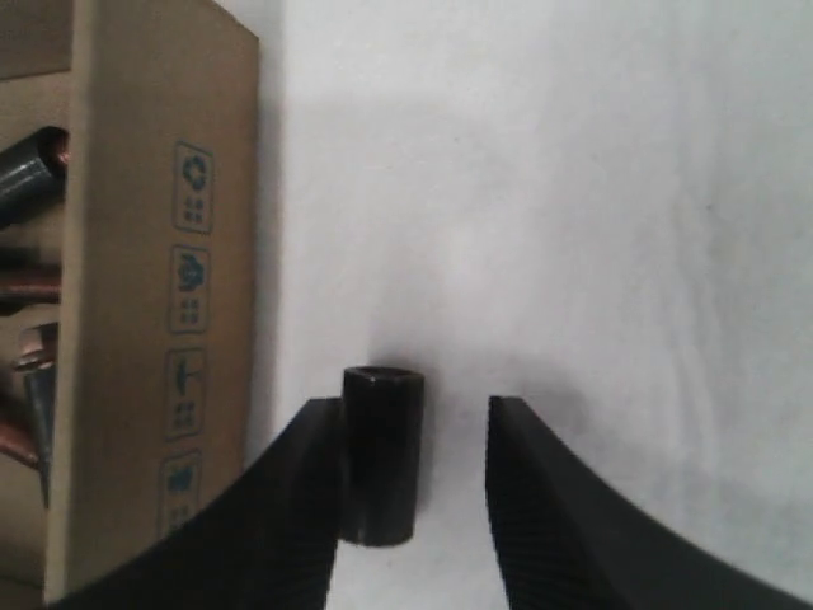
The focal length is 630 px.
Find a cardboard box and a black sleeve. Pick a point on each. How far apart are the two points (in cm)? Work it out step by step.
Cardboard box: pixel (127, 318), depth ≈ 11.5 cm
Black sleeve: pixel (381, 458), depth ≈ 12.9 cm
Gap in the image plane ≈ 5.4 cm
Depth gap = 12.9 - 11.5 = 1.4 cm
Total distance = √(gap in the image plane² + depth gap²) = √(5.4² + 1.4²) = 5.6 cm
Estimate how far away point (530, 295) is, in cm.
13.4
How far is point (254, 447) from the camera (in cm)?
15.4
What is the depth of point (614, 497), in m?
0.082
